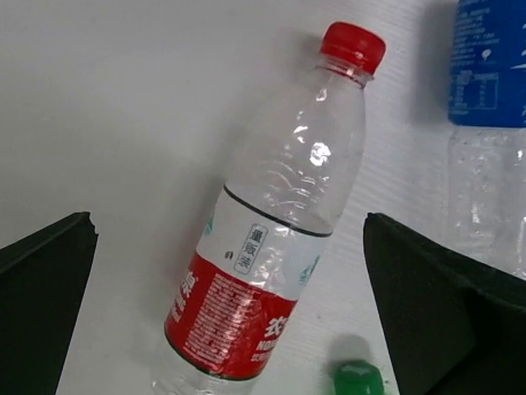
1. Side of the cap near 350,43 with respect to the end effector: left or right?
Right, I think.
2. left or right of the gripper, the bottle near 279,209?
Going by the photo, right.
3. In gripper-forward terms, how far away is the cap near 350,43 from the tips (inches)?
Something like 4 in.
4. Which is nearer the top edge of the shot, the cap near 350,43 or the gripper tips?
The cap near 350,43 is nearer the top of the shot than the gripper tips.
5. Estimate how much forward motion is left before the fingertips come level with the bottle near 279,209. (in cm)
About 4 cm along the axis.
